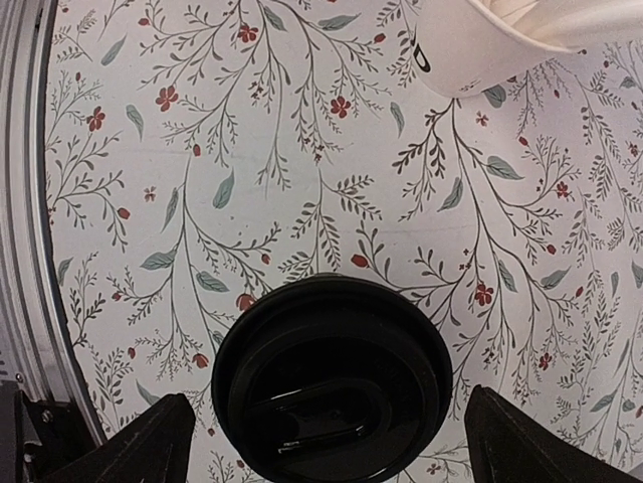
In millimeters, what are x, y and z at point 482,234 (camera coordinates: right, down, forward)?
(111, -3, 221)

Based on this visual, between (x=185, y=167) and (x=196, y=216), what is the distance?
3.5cm

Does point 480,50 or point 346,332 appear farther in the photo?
point 480,50

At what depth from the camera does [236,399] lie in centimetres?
9.9

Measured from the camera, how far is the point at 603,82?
0.22 metres

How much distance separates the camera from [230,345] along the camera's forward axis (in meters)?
0.11

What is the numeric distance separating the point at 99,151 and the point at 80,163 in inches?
0.80

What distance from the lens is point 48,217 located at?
0.21 metres

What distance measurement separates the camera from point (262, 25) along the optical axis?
0.21 meters

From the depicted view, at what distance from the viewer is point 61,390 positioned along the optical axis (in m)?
0.22

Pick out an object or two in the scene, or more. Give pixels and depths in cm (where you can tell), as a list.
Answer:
- lid (332, 377): 10.1 cm
- metal rail (20, 201)

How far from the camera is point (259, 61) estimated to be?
0.696 ft

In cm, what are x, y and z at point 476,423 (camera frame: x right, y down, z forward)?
(4.6, 5.5, 8.5)

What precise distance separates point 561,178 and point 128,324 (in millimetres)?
348

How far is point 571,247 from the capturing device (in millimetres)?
223

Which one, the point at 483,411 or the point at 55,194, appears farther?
the point at 55,194

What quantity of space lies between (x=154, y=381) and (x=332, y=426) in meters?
0.18

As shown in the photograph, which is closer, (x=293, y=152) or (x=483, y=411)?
(x=483, y=411)
